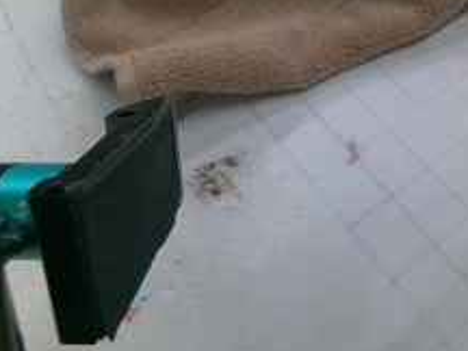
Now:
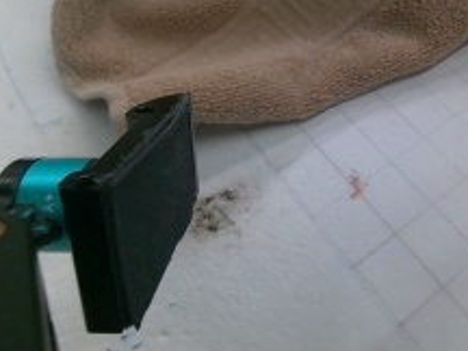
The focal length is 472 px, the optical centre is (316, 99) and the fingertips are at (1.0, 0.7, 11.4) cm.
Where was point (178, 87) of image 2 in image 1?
[180, 57]
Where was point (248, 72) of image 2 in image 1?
[248, 42]
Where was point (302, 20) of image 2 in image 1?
out of view
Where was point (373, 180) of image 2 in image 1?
[370, 146]
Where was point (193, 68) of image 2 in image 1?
[196, 40]
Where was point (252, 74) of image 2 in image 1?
[252, 44]
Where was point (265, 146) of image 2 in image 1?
[265, 115]
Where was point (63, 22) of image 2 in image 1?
[72, 0]
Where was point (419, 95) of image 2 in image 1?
[416, 65]
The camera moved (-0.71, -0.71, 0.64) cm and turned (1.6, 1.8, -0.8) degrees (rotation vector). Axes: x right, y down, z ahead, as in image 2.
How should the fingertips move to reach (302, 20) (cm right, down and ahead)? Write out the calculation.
Same point in image 1: out of view, so can't triangulate
Depth by eye ~ 21.5 cm
Right of the camera = (x - centre x) * depth / focal length = (302 - 316) * 21.5 / 472 = -0.6 cm
Down from the camera = (y - centre y) * depth / focal length = (20 - 99) * 21.5 / 472 = -3.6 cm
Offset = (right, down, depth) - fingertips = (-0.6, -3.6, 21.5) - (1.0, 0.7, 11.4) = (-1.6, -4.3, 10.1) cm
Between the fingers? no
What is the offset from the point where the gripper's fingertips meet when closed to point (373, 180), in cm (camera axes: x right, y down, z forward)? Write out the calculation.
Same point in image 1: (370, 146)
Lens distortion: small
With the camera's turn undone = (370, 146) rotated by (-1.6, -1.8, 0.8) degrees = (354, 160)
Disparity in y = 160 - 180 = -20 px
Pixels from centre = 160 - 99 = 61 px
Depth = (focal length * move down - pixels from centre * move ahead) / disparity = (472 * (-0.71) - 61 * 0.64) / (-20) = (-335.12 - 39.04) / (-20) = -374.16 / (-20) = 18.7 cm
Right of the camera = (x - centre x) * depth / focal length = (373 - 316) * 18.7 / 472 = 2.3 cm
Down from the camera = (y - centre y) * depth / focal length = (180 - 99) * 18.7 / 472 = 3.2 cm
Offset = (right, down, depth) - fingertips = (2.3, 3.2, 18.7) - (1.0, 0.7, 11.4) = (1.3, 2.5, 7.3) cm
Between the fingers? no
